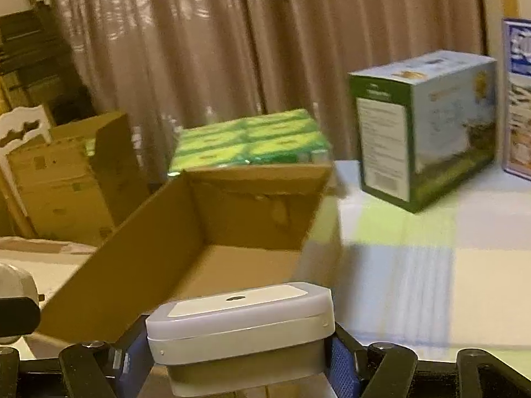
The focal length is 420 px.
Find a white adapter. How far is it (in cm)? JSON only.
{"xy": [252, 337], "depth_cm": 11.2}
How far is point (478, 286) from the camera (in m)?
0.433
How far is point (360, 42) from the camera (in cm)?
137.8
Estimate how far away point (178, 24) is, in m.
1.598
